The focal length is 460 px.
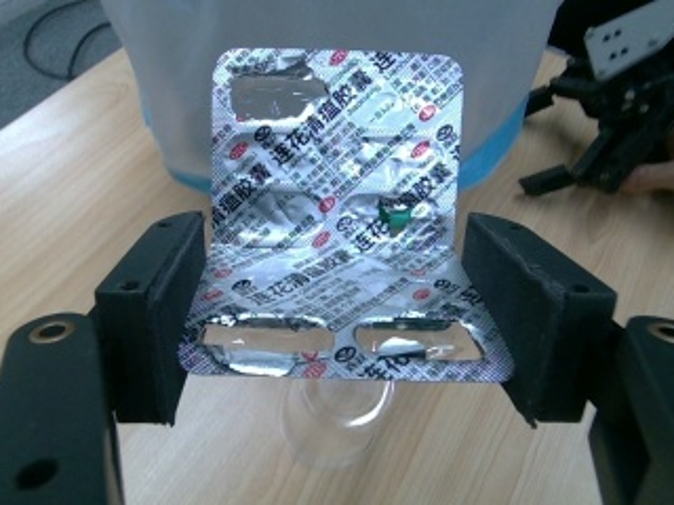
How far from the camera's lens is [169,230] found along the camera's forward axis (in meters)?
0.095

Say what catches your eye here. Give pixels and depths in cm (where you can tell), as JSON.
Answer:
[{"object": "silver foil blister pack", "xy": [338, 211], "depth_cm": 13.3}, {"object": "clear plastic cup", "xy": [338, 419]}]

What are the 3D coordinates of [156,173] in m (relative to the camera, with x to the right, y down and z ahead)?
(-0.161, -0.070, 0.397)

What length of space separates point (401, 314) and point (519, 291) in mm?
23

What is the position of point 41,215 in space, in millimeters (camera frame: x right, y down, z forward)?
(-246, -31, 362)

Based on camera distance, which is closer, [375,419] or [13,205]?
[375,419]

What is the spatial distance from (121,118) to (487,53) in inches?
13.87

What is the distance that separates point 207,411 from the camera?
305 millimetres

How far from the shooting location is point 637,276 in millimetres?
404

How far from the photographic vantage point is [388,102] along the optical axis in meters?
0.132

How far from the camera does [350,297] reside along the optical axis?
0.102 m

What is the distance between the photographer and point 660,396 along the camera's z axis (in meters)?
0.062

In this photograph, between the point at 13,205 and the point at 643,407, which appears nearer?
the point at 643,407

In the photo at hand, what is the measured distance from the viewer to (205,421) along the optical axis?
30.2cm

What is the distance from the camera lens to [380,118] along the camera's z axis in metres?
0.132

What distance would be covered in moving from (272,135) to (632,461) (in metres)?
0.107

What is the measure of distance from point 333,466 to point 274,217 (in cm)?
22.6

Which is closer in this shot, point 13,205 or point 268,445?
point 268,445
